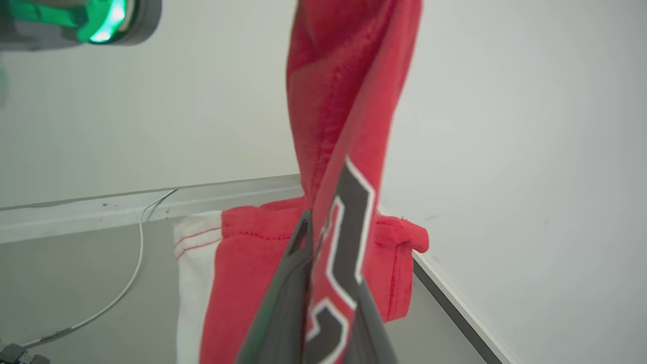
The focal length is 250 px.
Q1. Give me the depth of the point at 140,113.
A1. 463 millimetres

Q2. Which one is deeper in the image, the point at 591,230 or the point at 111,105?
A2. the point at 111,105

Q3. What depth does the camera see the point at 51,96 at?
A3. 380 millimetres

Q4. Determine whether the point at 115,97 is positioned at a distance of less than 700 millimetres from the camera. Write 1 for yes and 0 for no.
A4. 1

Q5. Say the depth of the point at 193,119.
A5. 504 millimetres

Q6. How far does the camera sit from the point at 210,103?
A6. 501 millimetres

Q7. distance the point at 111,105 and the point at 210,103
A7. 174 millimetres

